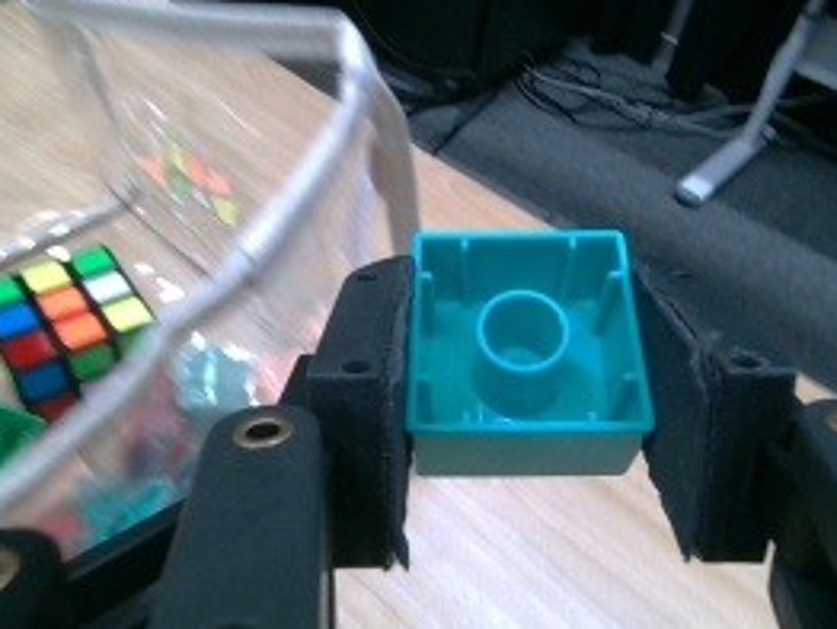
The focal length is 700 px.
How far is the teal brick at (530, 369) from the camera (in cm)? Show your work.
True size ≈ 3.2 cm
Edges: (530, 231), (530, 474)
Apparent size = 474 - 231 = 243 px
Depth = focal length × true size / apparent size = 700 × 3.2 / 243 = 9.2 cm
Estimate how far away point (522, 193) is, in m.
1.581
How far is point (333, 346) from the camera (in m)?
0.077
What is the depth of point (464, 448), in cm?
8.7
